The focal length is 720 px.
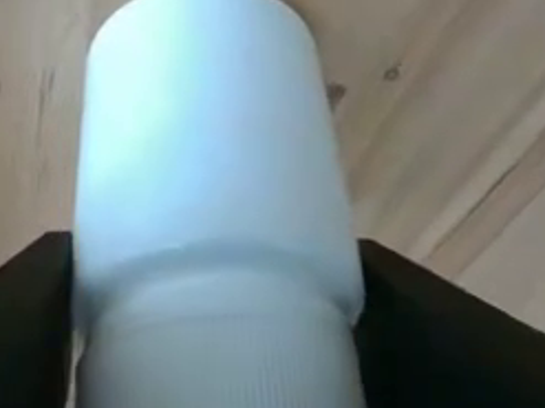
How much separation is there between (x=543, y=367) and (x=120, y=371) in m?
0.045

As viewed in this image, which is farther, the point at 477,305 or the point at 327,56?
the point at 327,56

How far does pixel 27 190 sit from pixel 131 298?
0.341ft

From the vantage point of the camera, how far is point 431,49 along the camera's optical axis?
162 millimetres

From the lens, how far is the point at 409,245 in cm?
22.8

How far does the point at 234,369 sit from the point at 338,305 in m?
0.019

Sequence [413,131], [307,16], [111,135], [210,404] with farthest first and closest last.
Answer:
[413,131]
[307,16]
[111,135]
[210,404]

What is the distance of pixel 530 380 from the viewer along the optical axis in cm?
7.1

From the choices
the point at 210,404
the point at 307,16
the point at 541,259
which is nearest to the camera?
the point at 210,404

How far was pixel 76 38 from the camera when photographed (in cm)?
14.2

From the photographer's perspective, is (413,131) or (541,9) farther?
(413,131)

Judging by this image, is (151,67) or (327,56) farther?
(327,56)

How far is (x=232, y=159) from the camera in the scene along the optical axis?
97 millimetres

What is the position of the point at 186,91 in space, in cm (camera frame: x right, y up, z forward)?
(-1.3, 1.7, 10.5)

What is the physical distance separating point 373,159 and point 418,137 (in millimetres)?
12

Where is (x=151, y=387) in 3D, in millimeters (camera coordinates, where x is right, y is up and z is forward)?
(-14, -21, 81)

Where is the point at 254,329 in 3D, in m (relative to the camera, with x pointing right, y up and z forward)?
(-0.002, -0.014, 0.084)

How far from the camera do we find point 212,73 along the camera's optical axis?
107 millimetres

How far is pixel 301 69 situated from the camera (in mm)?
117

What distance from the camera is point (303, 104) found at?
112 millimetres

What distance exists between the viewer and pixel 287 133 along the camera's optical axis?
4.11 inches

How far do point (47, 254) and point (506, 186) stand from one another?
150mm
